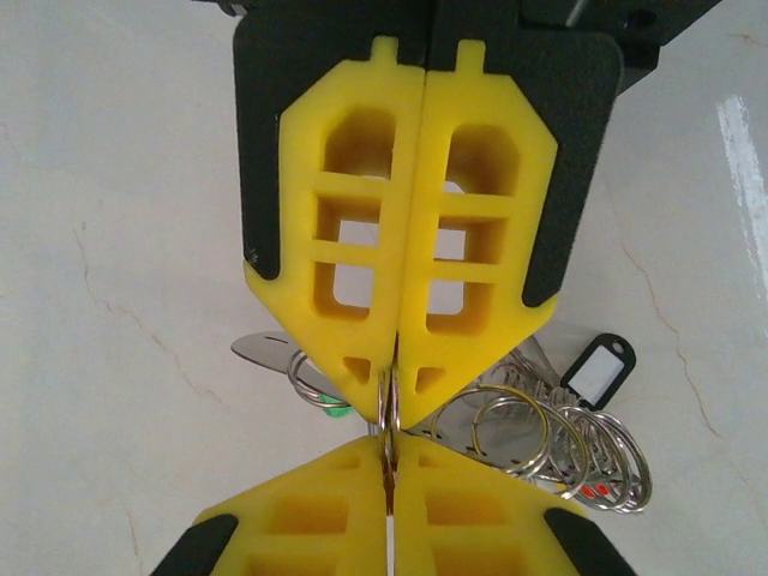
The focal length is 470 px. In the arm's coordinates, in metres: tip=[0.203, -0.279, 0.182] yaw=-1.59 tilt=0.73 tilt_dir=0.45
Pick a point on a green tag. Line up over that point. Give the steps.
Green tag: at (340, 412)
Going straight down, the gripper lands at: (507, 411)
Gap right in the picture ≈ -0.097 m
Gap up in the picture ≈ -0.002 m
Picture right, in the arm's axes = (cos(yaw), sin(yaw)) = (cos(-1.59), sin(-1.59)) = (-0.019, -1.000)
Picture up, in the arm's axes = (-sin(yaw), cos(yaw)) = (1.000, -0.019)
Move = gap right × picture right + gap up × picture up = -0.097 × (-0.019, -1.000) + (-0.002) × (1.000, -0.019) = (0.000, 0.097) m
Goal = tip + move = (0.203, -0.279) + (0.000, 0.097) = (0.203, -0.182) m
Length of the move = √(0.000² + 0.097²) = 0.097 m
Lined up to begin with (within 0.02 m)? 0.097 ≥ 0.02, so no
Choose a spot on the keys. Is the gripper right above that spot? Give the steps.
Keys: at (565, 451)
Going straight down, the gripper lands at: (507, 411)
Gap right in the picture ≈ 0.026 m
Gap up in the picture ≈ -0.015 m
Picture right, in the arm's axes = (cos(yaw), sin(yaw)) = (cos(-1.59), sin(-1.59)) = (-0.019, -1.000)
Picture up, in the arm's axes = (-sin(yaw), cos(yaw)) = (1.000, -0.019)
Move = gap right × picture right + gap up × picture up = 0.026 × (-0.019, -1.000) + (-0.015) × (1.000, -0.019) = (-0.015, -0.026) m
Goal = tip + move = (0.203, -0.279) + (-0.015, -0.026) = (0.188, -0.305) m
Length of the move = √((-0.015)² + (-0.026)²) = 0.030 m
Lined up (within 0.02 m)? 0.030 ≥ 0.02, so no
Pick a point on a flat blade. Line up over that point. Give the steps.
Flat blade: at (265, 352)
Going straight down, the gripper lands at: (507, 411)
Gap right in the picture ≈ -0.153 m
Gap up in the picture ≈ 0.034 m
Picture right, in the arm's axes = (cos(yaw), sin(yaw)) = (cos(-1.59), sin(-1.59)) = (-0.019, -1.000)
Picture up, in the arm's axes = (-sin(yaw), cos(yaw)) = (1.000, -0.019)
Move = gap right × picture right + gap up × picture up = -0.153 × (-0.019, -1.000) + 0.034 × (1.000, -0.019) = (0.037, 0.152) m
Goal = tip + move = (0.203, -0.279) + (0.037, 0.152) = (0.240, -0.127) m
Length of the move = √(0.037² + 0.152²) = 0.156 m
Lined up to begin with (within 0.02 m)? 0.156 ≥ 0.02, so no
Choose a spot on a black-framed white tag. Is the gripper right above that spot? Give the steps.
Black-framed white tag: at (597, 371)
Going straight down, the gripper lands at: (507, 411)
Gap right in the picture ≈ 0.042 m
Gap up in the picture ≈ 0.018 m
Picture right, in the arm's axes = (cos(yaw), sin(yaw)) = (cos(-1.59), sin(-1.59)) = (-0.019, -1.000)
Picture up, in the arm's axes = (-sin(yaw), cos(yaw)) = (1.000, -0.019)
Move = gap right × picture right + gap up × picture up = 0.042 × (-0.019, -1.000) + 0.018 × (1.000, -0.019) = (0.017, -0.042) m
Goal = tip + move = (0.203, -0.279) + (0.017, -0.042) = (0.220, -0.321) m
Length of the move = √(0.017² + (-0.042)²) = 0.045 m
Lined up (within 0.02 m)? 0.045 ≥ 0.02, so no
